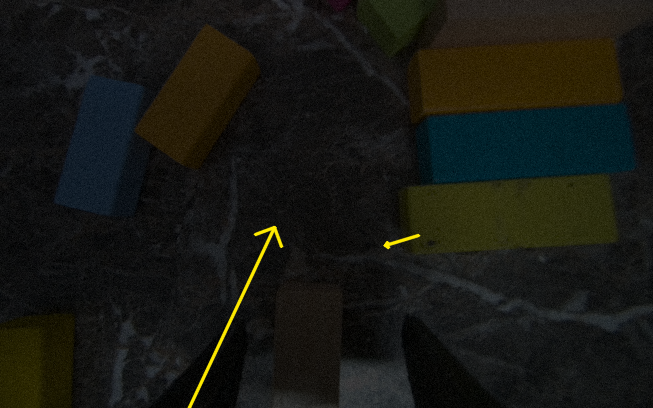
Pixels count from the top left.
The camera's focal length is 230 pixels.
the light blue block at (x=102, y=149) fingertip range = 5.0 in
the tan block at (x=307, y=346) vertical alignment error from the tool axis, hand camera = down 0.4 in
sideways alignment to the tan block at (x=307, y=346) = left 0.2 in
